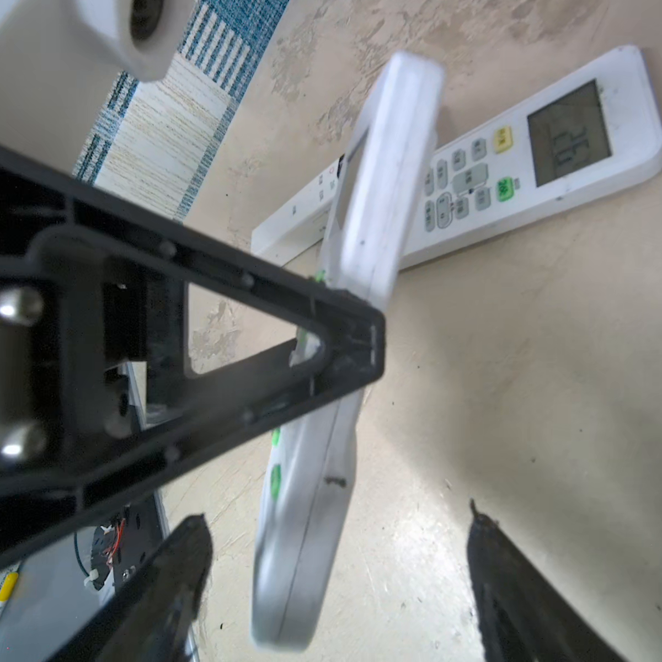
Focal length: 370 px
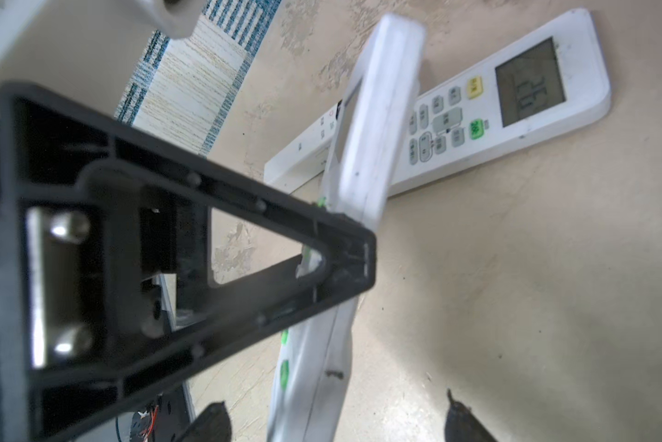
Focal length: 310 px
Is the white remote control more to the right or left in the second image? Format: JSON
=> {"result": "right"}
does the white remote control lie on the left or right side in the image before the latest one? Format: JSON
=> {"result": "right"}
